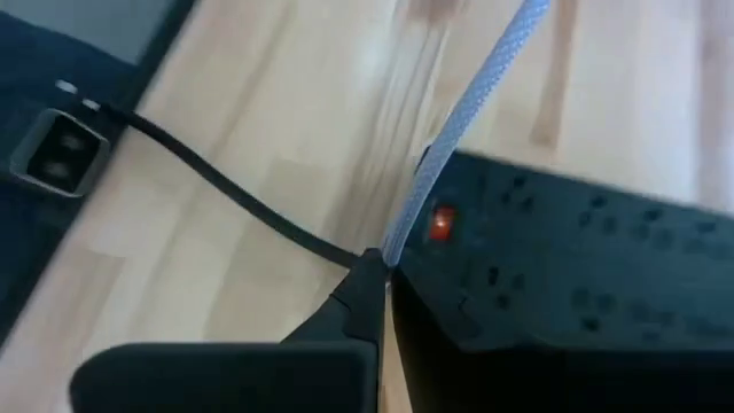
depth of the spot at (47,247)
24.1 centimetres
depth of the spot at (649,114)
26.7 centimetres
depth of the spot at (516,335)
6.1 centimetres
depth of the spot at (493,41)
28.9 centimetres
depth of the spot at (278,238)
24.3 centimetres
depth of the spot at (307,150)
26.2 centimetres
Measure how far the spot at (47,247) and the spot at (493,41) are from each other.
34.7 centimetres
